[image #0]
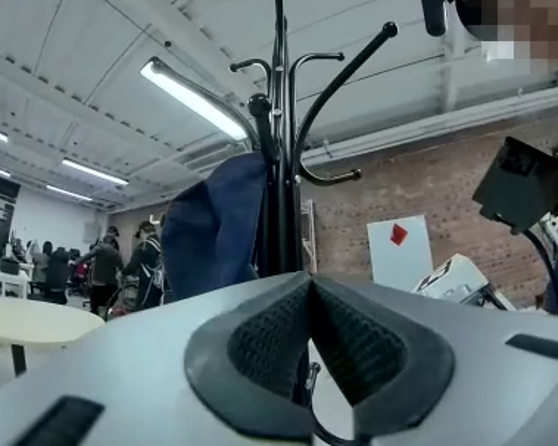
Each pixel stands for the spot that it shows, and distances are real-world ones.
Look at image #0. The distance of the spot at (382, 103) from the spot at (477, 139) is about 1.27m.
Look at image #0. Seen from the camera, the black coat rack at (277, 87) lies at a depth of 0.30m.
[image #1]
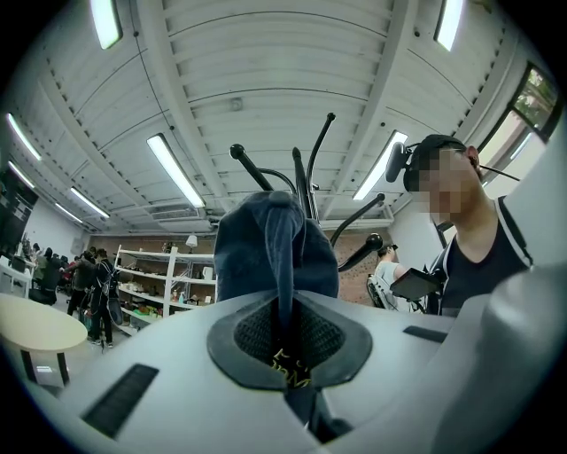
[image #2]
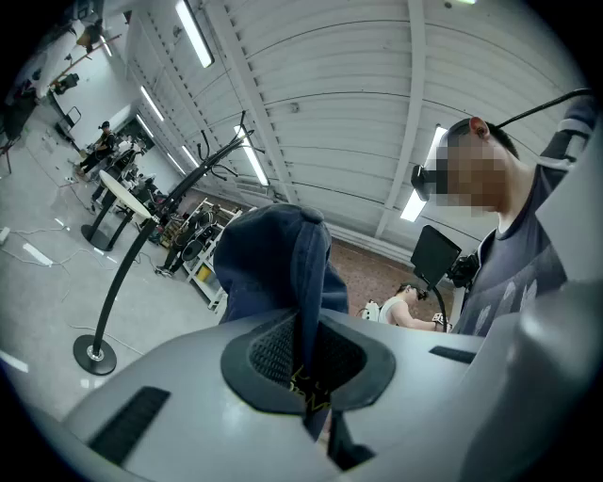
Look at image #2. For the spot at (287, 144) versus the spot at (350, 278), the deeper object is the spot at (350, 278).
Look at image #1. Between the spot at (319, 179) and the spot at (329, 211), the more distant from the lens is the spot at (329, 211).
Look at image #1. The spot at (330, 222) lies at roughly 2.66m from the camera.
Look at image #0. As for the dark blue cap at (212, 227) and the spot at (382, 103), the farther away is the spot at (382, 103).
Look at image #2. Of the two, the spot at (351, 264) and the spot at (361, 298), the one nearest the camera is the spot at (361, 298).
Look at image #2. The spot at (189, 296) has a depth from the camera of 2.16m.
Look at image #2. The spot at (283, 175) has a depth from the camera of 2.54m.
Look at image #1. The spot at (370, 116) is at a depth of 1.00m.
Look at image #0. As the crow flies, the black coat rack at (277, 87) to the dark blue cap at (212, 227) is 0.23m.
